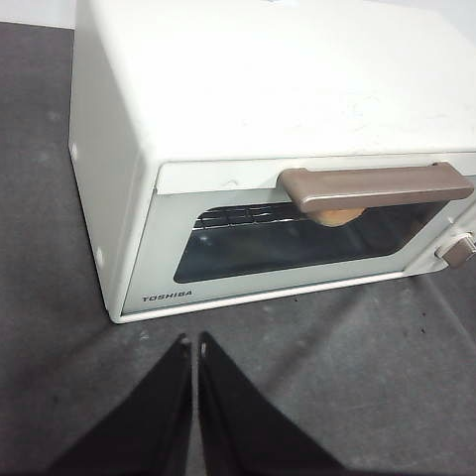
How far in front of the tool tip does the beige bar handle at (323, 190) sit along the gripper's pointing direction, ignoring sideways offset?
~13.2 centimeters
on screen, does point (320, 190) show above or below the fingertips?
Above
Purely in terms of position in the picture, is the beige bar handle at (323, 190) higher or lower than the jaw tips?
Higher
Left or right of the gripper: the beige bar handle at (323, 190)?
Right
